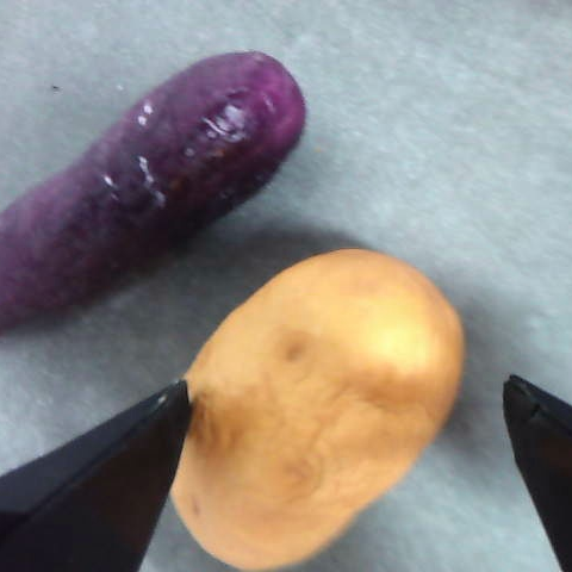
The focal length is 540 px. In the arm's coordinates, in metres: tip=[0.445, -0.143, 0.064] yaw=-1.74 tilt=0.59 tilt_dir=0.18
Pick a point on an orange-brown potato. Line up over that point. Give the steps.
Orange-brown potato: at (328, 392)
Spot straight below the gripper: (348, 396)
Gap right in the image ≈ -0.003 m
Gap up in the image ≈ 0.001 m
Image right, in the arm's axes = (cos(yaw), sin(yaw)) = (cos(-1.74), sin(-1.74)) = (-0.168, -0.986)
Image up, in the arm's axes = (-sin(yaw), cos(yaw)) = (0.986, -0.168)
Move = gap right × image right + gap up × image up = -0.003 × (-0.168, -0.986) + 0.001 × (0.986, -0.168) = (0.001, 0.003) m
New position = tip + move = (0.445, -0.143) + (0.001, 0.003) = (0.446, -0.140) m
Length of the move = √(0.001² + 0.003²) = 0.003 m
Lined up before the move (within 0.02 m)? 0.003 < 0.02, so yes
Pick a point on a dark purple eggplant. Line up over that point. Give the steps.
Dark purple eggplant: at (125, 192)
Spot straight below the gripper: (348, 396)
Gap right in the image ≈ -0.072 m
Gap up in the image ≈ 0.063 m
Image right, in the arm's axes = (cos(yaw), sin(yaw)) = (cos(-1.74), sin(-1.74)) = (-0.168, -0.986)
Image up, in the arm's axes = (-sin(yaw), cos(yaw)) = (0.986, -0.168)
Move = gap right × image right + gap up × image up = -0.072 × (-0.168, -0.986) + 0.063 × (0.986, -0.168) = (0.074, 0.060) m
New position = tip + move = (0.445, -0.143) + (0.074, 0.060) = (0.519, -0.083) m
Length of the move = √(0.074² + 0.060²) = 0.095 m
Lined up before the move (within 0.02 m)? 0.095 ≥ 0.02, so no
